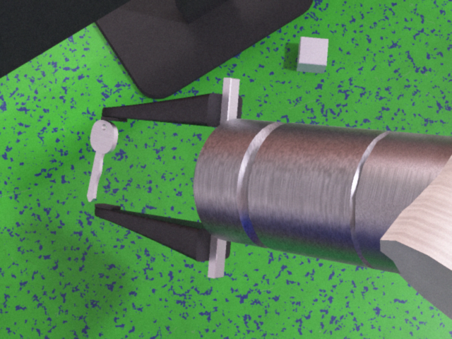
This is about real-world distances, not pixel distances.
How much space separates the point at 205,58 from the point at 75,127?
0.155 metres

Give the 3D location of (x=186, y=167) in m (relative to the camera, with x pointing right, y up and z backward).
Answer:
(-0.041, 0.003, -0.992)

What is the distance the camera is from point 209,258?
551 millimetres

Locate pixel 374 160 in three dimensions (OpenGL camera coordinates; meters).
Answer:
(0.071, 0.004, -0.456)

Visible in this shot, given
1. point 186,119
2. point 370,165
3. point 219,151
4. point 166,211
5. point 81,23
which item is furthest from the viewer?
point 166,211

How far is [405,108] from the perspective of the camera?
1.006m

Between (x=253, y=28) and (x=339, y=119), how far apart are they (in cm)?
13.4

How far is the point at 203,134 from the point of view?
1.000m

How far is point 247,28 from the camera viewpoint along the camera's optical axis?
39.89 inches

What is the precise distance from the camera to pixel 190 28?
101.3 cm

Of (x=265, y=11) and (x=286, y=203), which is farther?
(x=265, y=11)

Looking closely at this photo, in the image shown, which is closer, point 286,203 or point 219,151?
point 286,203

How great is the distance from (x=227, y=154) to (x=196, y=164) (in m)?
0.020

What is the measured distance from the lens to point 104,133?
2.000ft

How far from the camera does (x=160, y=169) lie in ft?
3.254

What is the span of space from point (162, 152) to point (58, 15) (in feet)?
0.640

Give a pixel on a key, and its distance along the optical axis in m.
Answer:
(102, 145), 0.610 m

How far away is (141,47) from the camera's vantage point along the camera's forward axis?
1008 mm
